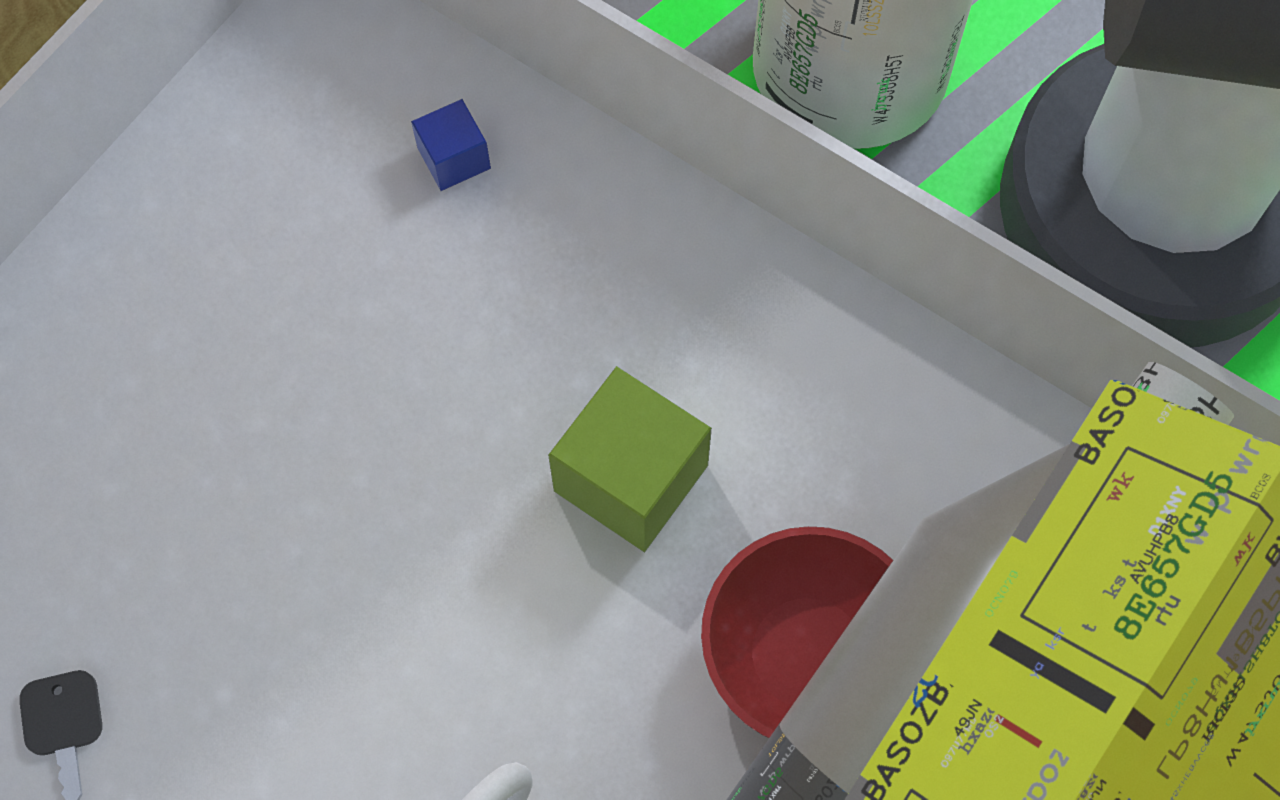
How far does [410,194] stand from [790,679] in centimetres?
25.1

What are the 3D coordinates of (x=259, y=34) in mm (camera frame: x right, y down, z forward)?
(-162, -156, 753)

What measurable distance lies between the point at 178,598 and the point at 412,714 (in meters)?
0.100

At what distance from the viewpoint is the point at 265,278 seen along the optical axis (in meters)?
0.711

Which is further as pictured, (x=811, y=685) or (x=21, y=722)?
(x=21, y=722)

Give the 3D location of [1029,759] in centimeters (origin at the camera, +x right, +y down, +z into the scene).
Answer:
(9.1, 8.4, 41.5)

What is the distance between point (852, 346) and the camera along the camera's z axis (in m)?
0.699

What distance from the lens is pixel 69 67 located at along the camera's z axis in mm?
680

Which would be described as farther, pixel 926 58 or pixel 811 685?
pixel 926 58

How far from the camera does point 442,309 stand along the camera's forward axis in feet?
2.314

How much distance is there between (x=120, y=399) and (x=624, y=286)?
20.3 cm

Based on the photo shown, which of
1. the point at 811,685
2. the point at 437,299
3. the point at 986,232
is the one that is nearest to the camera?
the point at 811,685

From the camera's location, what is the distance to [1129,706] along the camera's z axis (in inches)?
15.97

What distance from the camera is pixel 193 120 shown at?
29.05 inches

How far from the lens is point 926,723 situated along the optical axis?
437mm

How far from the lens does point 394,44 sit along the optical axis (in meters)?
0.751

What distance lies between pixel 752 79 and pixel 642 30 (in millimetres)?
92
